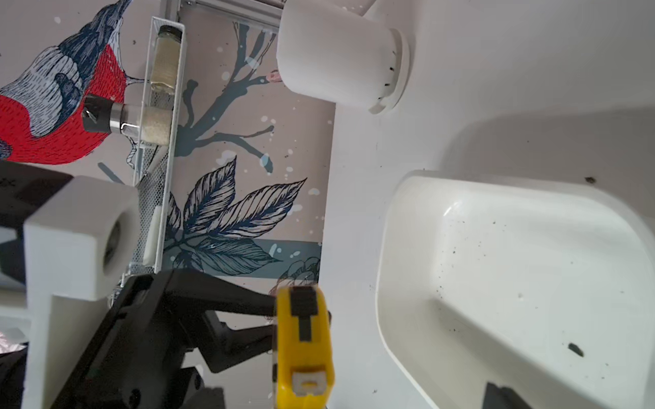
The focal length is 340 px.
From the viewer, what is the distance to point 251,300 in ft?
0.61

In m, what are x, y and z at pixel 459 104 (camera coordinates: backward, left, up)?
(-0.362, -0.144, 0.101)

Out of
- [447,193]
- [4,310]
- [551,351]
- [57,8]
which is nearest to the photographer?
[4,310]

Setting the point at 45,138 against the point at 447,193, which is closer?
the point at 447,193

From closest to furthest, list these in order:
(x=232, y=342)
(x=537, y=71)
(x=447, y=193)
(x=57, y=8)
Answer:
(x=232, y=342)
(x=537, y=71)
(x=447, y=193)
(x=57, y=8)

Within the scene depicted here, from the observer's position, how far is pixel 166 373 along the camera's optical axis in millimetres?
178

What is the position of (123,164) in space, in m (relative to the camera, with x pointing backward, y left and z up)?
(-0.728, 0.411, 0.074)

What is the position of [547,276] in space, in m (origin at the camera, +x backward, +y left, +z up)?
(-0.241, -0.162, -0.050)

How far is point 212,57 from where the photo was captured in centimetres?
76.5

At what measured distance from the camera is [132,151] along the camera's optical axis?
0.73 meters

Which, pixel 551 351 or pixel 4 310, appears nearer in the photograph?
pixel 4 310

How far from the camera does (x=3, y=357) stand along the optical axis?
18.0 centimetres

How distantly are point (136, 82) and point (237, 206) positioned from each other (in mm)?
304

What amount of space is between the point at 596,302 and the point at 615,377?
0.04 m

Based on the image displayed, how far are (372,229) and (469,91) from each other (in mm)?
247

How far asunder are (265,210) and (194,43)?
364 millimetres

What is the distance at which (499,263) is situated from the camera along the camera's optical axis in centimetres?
28.4

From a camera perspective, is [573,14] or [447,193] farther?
[447,193]

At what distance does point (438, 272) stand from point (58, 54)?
0.78 metres

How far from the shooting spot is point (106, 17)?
70.6cm

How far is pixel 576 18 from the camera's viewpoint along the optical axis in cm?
24.3

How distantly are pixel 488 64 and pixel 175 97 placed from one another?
535 mm

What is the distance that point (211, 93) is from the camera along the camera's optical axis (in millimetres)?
768
